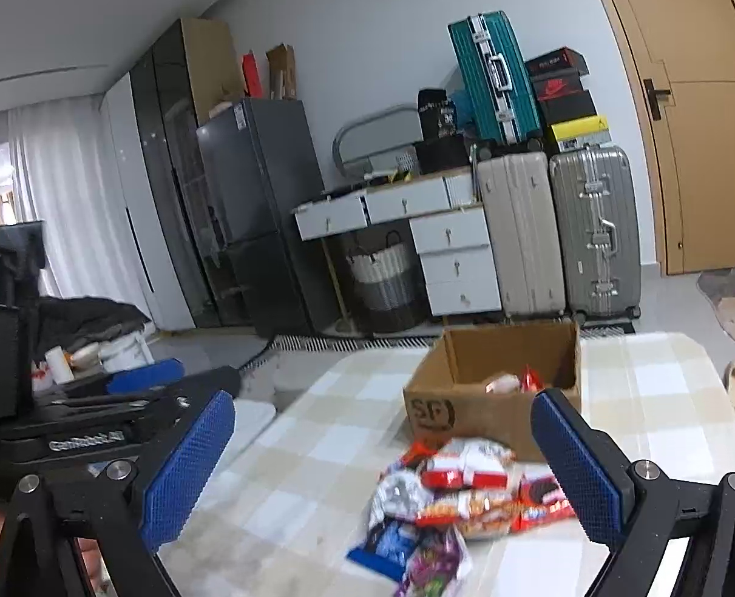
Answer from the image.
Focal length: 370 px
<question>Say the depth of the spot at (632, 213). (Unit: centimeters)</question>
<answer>The spot at (632, 213) sits about 128.3 centimeters away.</answer>
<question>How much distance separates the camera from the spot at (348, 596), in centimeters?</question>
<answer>It's roughly 30.6 centimeters from the lens.</answer>
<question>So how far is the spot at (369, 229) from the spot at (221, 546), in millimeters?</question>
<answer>1973 millimeters</answer>
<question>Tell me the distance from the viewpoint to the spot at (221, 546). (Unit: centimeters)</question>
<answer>Estimated at 39.8 centimeters.</answer>
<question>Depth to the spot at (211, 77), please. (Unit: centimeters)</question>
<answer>About 240.0 centimeters.</answer>
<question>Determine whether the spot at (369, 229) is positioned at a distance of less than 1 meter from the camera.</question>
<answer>No.</answer>
